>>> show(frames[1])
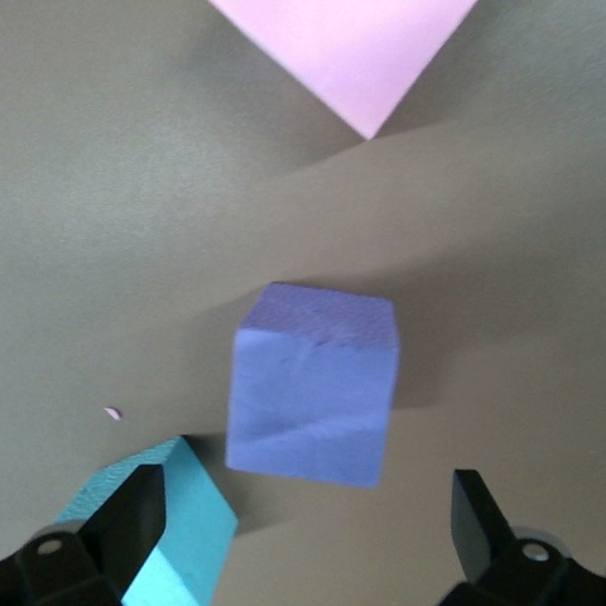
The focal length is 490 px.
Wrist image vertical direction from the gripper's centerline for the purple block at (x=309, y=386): up
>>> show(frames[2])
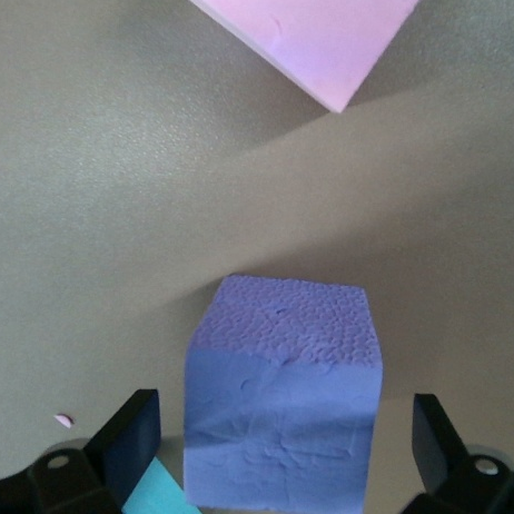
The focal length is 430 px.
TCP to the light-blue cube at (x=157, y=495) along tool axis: 3.0 cm
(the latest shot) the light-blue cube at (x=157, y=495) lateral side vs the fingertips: left
